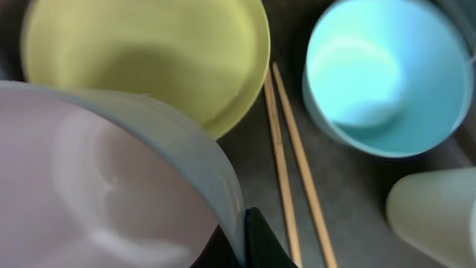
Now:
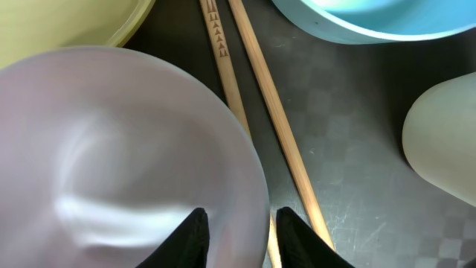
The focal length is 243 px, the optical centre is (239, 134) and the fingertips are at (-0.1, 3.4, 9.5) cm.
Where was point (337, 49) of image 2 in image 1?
[345, 148]
